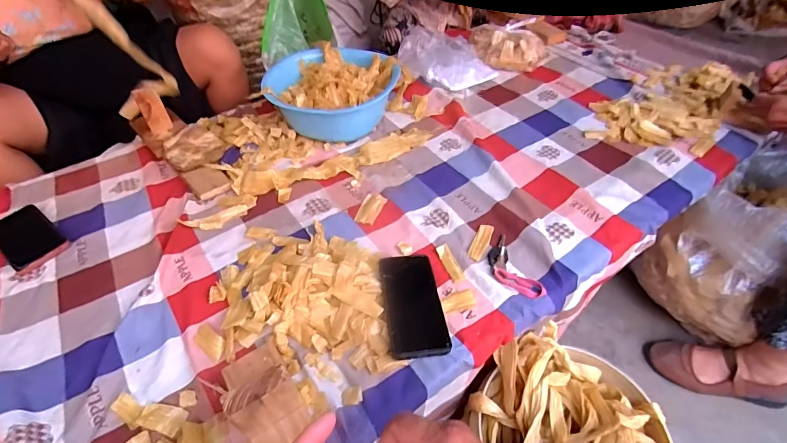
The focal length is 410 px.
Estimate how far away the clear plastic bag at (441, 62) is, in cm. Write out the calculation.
Edges: (401, 43), (498, 75)
Actual size ≈ 25.8 cm
Size in pixels = √((498 - 401)² + (75 - 43)²) = 102 px
Depth = focal length · actual size / size in pixels = 410 · 25.8 / 102 = 103.7 cm
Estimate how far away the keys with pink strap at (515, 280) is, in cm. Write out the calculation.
Edges: (499, 235), (545, 295)
Actual size ≈ 11.1 cm
Size in pixels = √((545 - 499)² + (295 - 235)²) = 76 px
Depth = focal length · actual size / size in pixels = 410 · 11.1 / 76 = 59.9 cm
